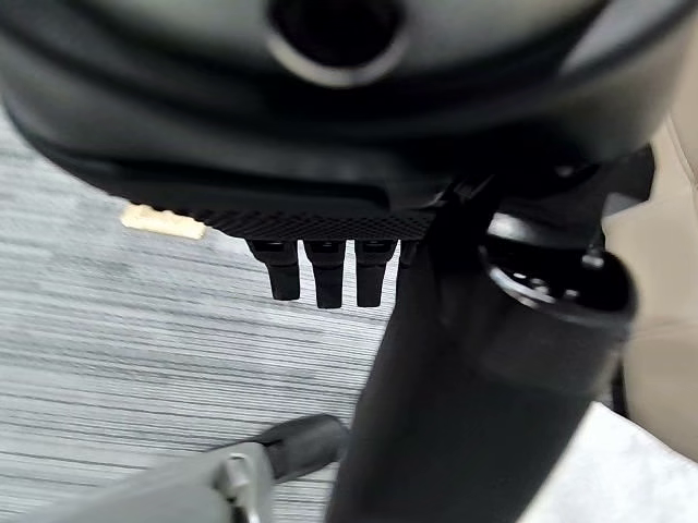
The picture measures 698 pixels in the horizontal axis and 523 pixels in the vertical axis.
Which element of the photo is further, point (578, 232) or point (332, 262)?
point (332, 262)

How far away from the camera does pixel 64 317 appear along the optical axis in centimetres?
52.0

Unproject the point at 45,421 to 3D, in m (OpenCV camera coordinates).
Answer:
(-0.472, 0.218, 0.485)

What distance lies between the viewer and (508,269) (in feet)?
0.20

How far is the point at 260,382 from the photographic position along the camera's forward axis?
1.779ft

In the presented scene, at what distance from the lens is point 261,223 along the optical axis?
0.08 m

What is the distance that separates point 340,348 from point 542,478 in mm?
512

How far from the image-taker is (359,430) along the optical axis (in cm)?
8.4

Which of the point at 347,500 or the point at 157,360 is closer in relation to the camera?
the point at 347,500

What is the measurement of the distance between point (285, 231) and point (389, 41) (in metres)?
0.05

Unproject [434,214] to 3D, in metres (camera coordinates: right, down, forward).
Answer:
(0.015, -0.013, 0.071)

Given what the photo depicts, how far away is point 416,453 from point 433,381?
19mm

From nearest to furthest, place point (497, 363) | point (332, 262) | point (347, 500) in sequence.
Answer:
point (497, 363) < point (347, 500) < point (332, 262)

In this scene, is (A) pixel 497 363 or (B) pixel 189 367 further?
(B) pixel 189 367

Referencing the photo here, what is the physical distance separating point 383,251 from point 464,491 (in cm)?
8.4

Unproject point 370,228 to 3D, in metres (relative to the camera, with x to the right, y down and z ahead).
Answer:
(0.001, -0.012, 0.084)

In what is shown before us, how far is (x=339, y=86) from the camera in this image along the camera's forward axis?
0.05m

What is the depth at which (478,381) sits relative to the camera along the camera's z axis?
6.3 cm

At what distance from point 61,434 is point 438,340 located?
0.66 meters

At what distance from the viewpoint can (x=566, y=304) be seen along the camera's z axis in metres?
0.06

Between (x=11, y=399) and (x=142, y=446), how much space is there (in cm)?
20.5

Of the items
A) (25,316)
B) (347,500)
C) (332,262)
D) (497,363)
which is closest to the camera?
(497,363)

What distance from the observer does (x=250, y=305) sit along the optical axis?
567 millimetres
